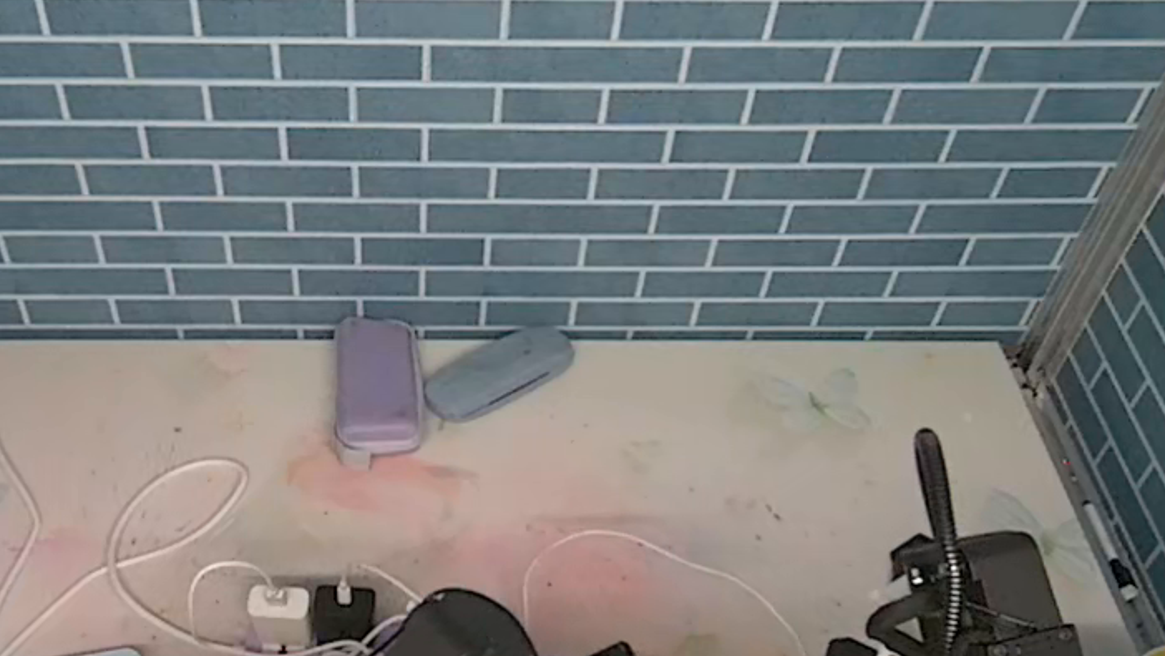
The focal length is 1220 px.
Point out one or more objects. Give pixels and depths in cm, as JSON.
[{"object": "black charger adapter", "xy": [336, 621], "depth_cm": 95.0}, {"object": "white charger adapter", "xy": [282, 615], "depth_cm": 94.0}, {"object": "purple case", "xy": [379, 389], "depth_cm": 117.6}, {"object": "grey blue case", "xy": [516, 364], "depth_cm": 119.8}, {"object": "power strip white cord", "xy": [5, 633], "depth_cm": 101.7}]
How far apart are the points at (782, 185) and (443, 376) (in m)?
0.360
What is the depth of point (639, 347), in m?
1.241
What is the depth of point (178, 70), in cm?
102.7
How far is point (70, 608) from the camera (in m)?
1.035
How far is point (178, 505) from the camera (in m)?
1.112
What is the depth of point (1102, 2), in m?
0.983
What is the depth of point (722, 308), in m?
1.235
